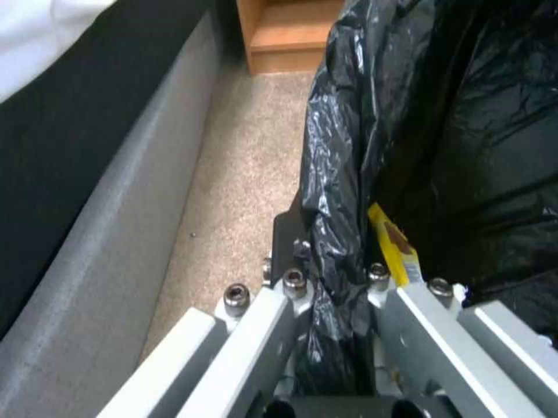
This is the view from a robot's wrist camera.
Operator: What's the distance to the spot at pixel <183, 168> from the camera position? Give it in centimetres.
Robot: 58.7
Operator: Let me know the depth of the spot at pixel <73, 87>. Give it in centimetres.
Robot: 32.8
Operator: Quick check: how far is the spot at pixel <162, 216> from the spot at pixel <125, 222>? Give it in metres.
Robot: 0.102
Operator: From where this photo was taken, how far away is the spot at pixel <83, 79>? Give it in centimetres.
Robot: 33.9
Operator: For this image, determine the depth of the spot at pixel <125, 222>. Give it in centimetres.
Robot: 40.4
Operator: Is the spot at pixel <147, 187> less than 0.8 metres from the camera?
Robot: Yes.
